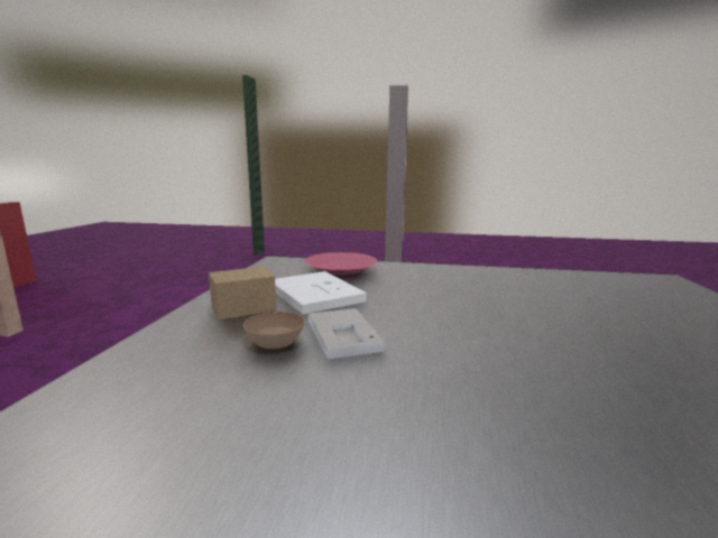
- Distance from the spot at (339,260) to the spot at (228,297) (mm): 411
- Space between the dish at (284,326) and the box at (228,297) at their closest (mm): 72
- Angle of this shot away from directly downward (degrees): 75
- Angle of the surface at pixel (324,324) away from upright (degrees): 90
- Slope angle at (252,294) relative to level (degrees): 90
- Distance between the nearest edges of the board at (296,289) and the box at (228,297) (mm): 28
